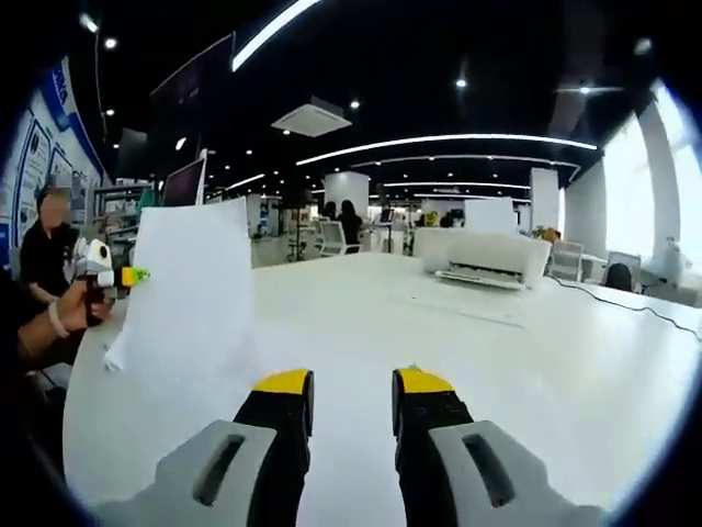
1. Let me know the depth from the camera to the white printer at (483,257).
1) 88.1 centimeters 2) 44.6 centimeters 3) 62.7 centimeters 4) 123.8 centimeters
3)
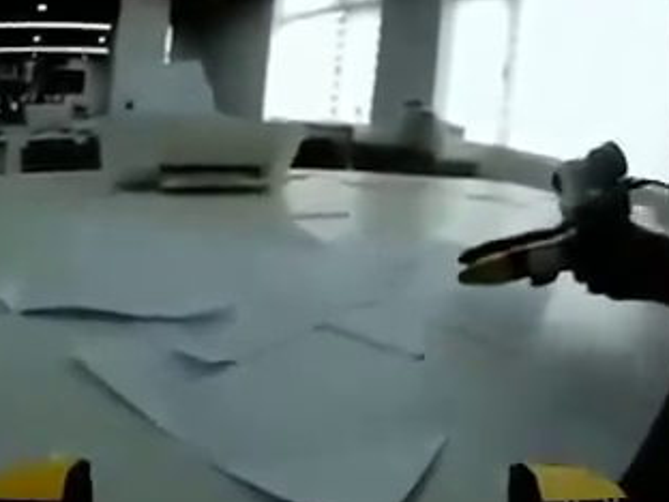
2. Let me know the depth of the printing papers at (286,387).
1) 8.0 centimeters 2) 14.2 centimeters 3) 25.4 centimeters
3)
